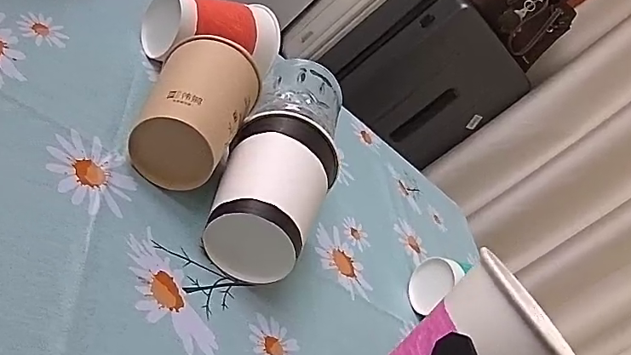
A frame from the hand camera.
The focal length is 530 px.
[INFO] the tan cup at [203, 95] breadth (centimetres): 5
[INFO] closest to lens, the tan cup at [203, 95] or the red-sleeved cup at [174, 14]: tan cup
